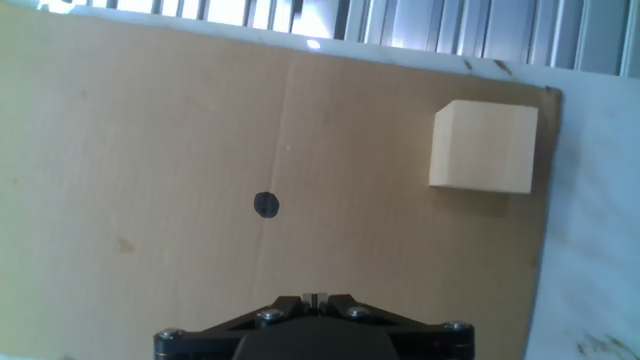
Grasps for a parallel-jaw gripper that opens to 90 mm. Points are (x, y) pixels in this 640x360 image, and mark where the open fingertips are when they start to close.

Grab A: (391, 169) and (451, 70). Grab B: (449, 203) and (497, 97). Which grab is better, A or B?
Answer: B

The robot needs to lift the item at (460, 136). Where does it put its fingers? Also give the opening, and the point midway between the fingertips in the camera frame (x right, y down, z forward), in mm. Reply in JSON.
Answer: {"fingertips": [[444, 99], [504, 202]], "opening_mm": 90, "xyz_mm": [116, -19, 345]}

